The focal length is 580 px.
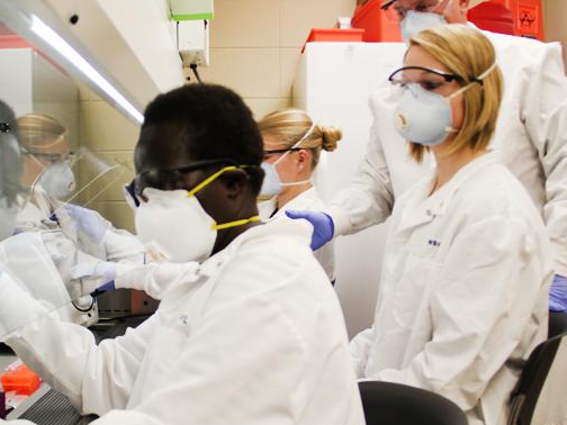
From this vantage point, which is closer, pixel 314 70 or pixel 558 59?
pixel 558 59

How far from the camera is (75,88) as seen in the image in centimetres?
142

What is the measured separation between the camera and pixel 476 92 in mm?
1357

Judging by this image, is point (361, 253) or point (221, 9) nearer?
point (361, 253)

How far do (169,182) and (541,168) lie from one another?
124 centimetres

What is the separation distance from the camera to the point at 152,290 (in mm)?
1823

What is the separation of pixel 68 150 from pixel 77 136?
3.3 inches

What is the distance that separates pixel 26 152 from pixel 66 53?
0.22 m

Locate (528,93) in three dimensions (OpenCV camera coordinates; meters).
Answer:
(0.68, -0.33, 1.64)

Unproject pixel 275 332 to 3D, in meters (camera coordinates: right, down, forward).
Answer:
(-0.01, 0.14, 0.67)

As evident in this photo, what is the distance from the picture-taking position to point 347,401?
2.39ft

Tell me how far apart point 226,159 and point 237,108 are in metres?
0.08

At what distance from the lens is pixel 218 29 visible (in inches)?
131

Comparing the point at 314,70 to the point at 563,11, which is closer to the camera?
the point at 314,70

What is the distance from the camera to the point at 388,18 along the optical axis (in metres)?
2.60

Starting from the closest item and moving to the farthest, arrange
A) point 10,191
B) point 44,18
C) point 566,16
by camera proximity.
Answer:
1. point 44,18
2. point 10,191
3. point 566,16

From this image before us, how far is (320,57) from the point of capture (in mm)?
2522

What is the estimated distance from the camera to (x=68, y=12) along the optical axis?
3.13 ft

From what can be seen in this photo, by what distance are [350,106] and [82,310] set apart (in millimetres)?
1395

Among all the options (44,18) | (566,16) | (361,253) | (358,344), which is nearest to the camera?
(44,18)

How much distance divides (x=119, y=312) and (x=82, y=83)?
0.94m

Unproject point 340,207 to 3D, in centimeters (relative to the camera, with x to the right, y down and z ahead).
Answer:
(18, -2, 181)

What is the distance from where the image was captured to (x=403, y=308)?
1.26m
